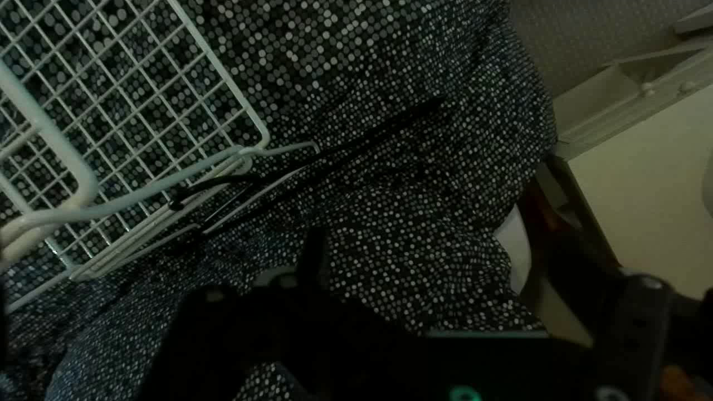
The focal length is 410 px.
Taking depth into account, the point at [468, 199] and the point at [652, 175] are 23.6 cm apart.
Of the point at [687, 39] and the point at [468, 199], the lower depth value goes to the point at [468, 199].
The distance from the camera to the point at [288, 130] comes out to 51.2 cm.
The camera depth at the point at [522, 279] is 56.2 cm.
